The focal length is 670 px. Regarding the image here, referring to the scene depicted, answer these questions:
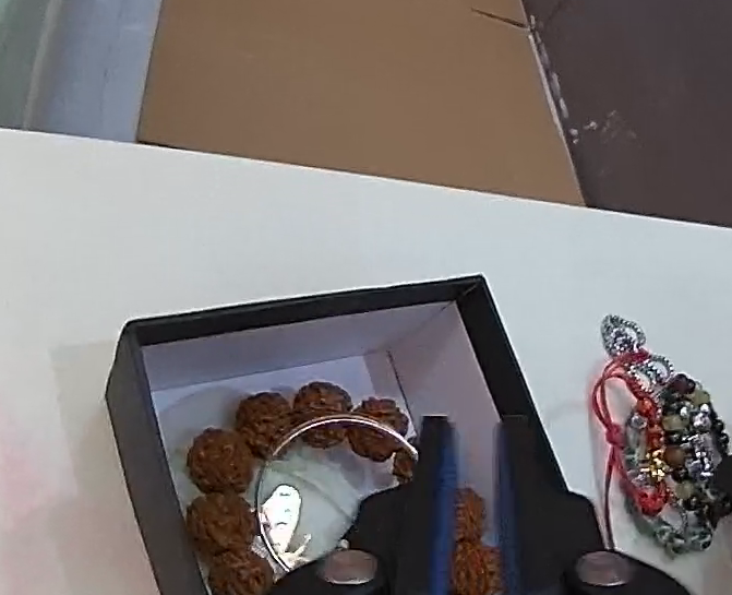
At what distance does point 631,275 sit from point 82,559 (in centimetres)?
27.3

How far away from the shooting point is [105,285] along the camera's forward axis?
202mm

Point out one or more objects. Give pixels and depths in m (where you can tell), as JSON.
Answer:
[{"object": "black box", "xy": [289, 310], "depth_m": 0.169}, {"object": "thin silver ring", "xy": [302, 498]}, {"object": "brown bead bracelet", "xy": [224, 465]}, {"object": "white table", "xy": [270, 224], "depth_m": 0.239}]

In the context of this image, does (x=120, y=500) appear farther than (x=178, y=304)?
No

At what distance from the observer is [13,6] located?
0.824 feet

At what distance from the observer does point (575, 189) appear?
3.413 feet

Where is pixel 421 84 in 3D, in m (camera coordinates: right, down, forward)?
(0.080, -0.324, 0.988)

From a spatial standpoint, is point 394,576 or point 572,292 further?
point 572,292

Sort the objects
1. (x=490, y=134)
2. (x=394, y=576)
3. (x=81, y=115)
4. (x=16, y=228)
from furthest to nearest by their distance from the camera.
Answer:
(x=490, y=134), (x=81, y=115), (x=16, y=228), (x=394, y=576)

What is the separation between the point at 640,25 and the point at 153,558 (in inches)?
41.03

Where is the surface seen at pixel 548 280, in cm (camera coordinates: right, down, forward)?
(8.0, -0.7, 28.9)

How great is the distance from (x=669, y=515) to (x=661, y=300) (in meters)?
0.114

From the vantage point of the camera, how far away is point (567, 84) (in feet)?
3.575

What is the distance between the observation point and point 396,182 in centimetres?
27.5

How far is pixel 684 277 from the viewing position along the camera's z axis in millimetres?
335

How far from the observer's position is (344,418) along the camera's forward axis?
193mm

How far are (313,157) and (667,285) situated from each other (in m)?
0.587

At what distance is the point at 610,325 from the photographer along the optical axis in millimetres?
291
